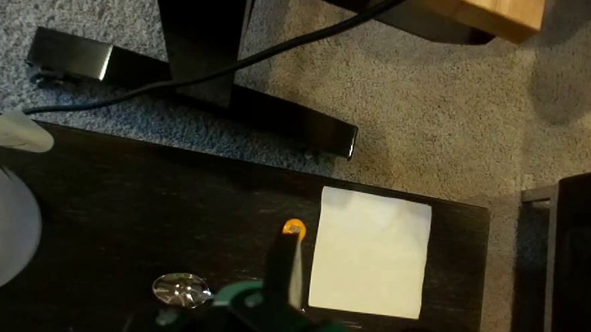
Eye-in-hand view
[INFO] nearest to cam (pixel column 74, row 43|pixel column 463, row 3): pixel column 463, row 3
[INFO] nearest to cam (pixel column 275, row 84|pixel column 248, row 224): pixel column 248, row 224
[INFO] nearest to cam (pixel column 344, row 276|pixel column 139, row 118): pixel column 344, row 276
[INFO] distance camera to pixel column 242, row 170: 0.679 m
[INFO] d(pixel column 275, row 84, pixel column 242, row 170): 0.500 m
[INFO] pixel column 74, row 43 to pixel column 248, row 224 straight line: 0.538 m
